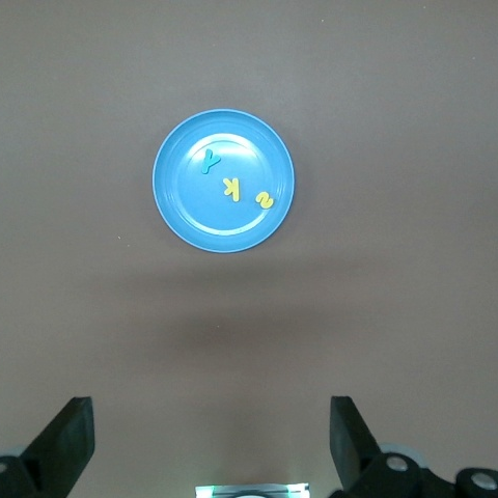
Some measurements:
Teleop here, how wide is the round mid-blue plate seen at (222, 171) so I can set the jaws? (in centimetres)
Around 19.8 cm, I'd say.
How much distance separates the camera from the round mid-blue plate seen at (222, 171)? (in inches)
That's 22.6 in.
